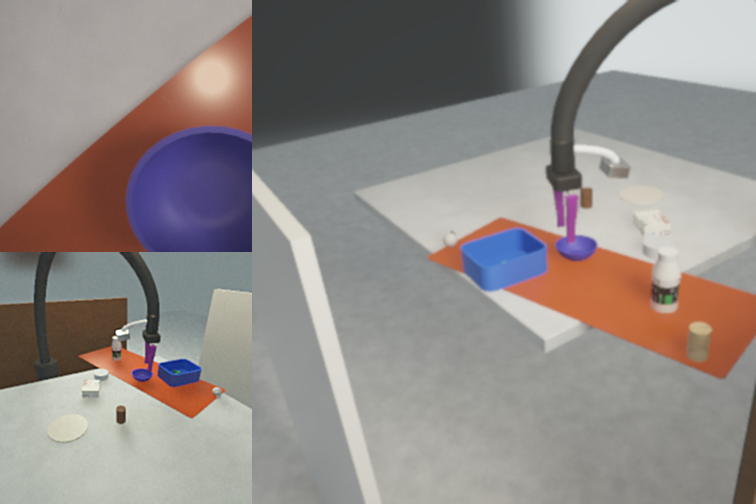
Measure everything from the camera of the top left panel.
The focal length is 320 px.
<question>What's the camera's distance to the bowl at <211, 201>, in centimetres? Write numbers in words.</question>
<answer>sixteen centimetres</answer>
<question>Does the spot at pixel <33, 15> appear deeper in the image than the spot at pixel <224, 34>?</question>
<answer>yep</answer>
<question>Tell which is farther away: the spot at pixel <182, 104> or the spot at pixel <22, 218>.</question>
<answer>the spot at pixel <22, 218></answer>
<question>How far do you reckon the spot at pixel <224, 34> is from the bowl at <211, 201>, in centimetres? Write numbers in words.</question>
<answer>nine centimetres</answer>
